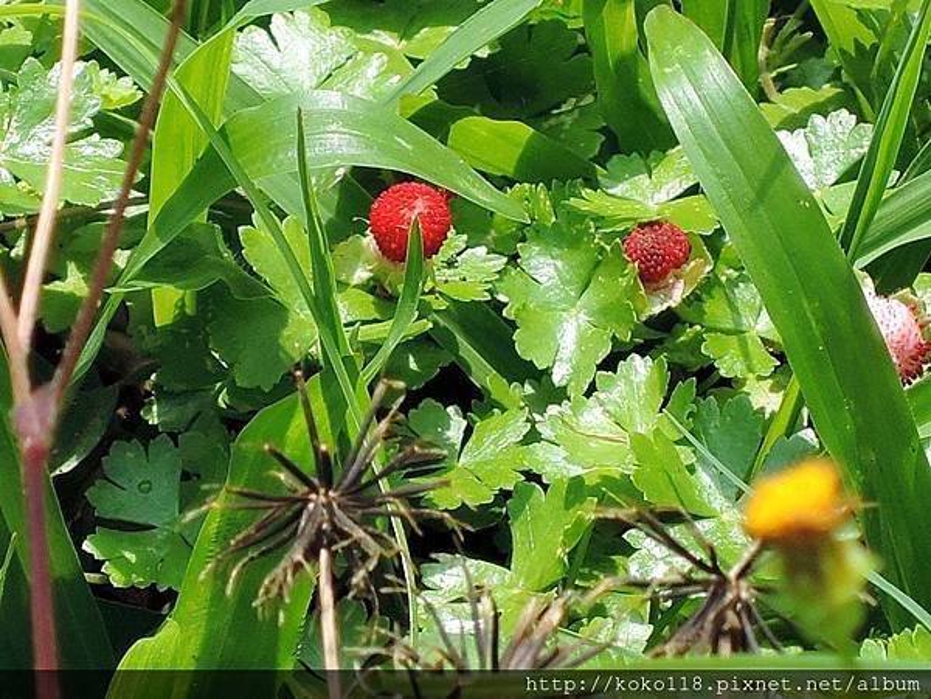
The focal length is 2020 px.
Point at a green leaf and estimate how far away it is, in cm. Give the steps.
Position in the image: (348, 146)
Endpoints: (230, 121), (522, 212)
Size in the image = sqrt((522 - 230)**2 + (212 - 121)**2) = 306 px
Physical size ~ 4.6 cm
Distance from the camera = focal length * physical size / size in the image = 2020 * 4.6 / 306 = 30.4 cm
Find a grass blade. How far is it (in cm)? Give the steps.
Position in the image: (402, 305)
Endpoints: (370, 382), (418, 219)
Size in the image = sqrt((418 - 370)**2 + (382 - 219)**2) = 170 px
Physical size ~ 2.4 cm
Distance from the camera = focal length * physical size / size in the image = 2020 * 2.4 / 170 = 28.5 cm
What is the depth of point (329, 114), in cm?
30.4
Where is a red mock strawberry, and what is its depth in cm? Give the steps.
Position in the image: (404, 215)
Endpoints: (373, 233), (447, 202)
Size in the image = sqrt((447 - 373)**2 + (233 - 202)**2) = 80 px
Physical size ~ 1.3 cm
Distance from the camera = focal length * physical size / size in the image = 2020 * 1.3 / 80 = 32.8 cm
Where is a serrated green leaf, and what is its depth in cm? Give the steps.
Position in the image: (311, 58)
Endpoints: (235, 47), (408, 70)
Size in the image = sqrt((408 - 235)**2 + (70 - 47)**2) = 175 px
Physical size ~ 3.0 cm
Distance from the camera = focal length * physical size / size in the image = 2020 * 3.0 / 175 = 34.6 cm
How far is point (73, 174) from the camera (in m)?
0.32
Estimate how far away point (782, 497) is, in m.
0.18
